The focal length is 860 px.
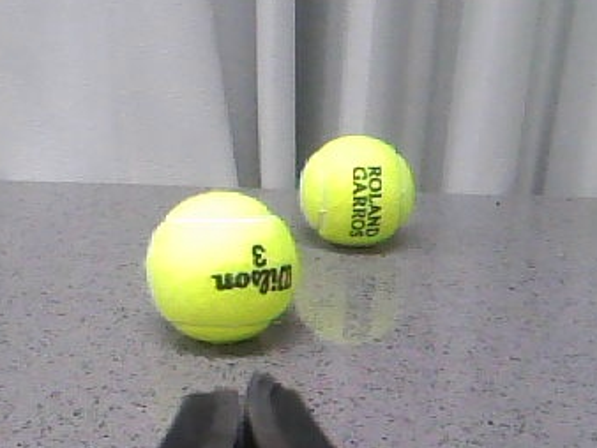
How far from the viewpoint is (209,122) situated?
0.659 meters

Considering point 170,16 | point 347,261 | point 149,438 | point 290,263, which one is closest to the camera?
point 149,438

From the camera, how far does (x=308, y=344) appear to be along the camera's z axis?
397 mm

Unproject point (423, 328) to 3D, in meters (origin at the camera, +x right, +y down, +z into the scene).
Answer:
(0.060, 0.051, 0.422)

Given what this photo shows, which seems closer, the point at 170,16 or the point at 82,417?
the point at 82,417

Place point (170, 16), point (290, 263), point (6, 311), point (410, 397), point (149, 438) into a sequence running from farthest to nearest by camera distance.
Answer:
1. point (170, 16)
2. point (6, 311)
3. point (290, 263)
4. point (410, 397)
5. point (149, 438)

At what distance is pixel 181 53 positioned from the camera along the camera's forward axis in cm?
64.3

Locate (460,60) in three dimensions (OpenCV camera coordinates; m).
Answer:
(0.120, -0.122, 0.663)

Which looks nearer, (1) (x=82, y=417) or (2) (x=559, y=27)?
(1) (x=82, y=417)

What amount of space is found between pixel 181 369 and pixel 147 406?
0.033 metres

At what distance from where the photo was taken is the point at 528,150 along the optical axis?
27.57 inches

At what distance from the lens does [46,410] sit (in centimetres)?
33.2

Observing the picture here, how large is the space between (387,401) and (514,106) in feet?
1.240

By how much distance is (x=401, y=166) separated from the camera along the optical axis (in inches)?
20.64

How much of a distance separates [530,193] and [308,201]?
0.848ft

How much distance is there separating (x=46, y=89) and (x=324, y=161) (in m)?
0.255

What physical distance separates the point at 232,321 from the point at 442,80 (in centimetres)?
36.8

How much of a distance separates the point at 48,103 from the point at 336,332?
13.79 inches

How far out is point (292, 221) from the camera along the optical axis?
0.591 metres

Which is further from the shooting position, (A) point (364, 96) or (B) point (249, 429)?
(A) point (364, 96)

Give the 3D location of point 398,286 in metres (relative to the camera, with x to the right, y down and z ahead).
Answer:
(0.055, 0.034, 0.479)

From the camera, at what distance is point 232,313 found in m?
0.368

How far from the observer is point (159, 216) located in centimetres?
59.3
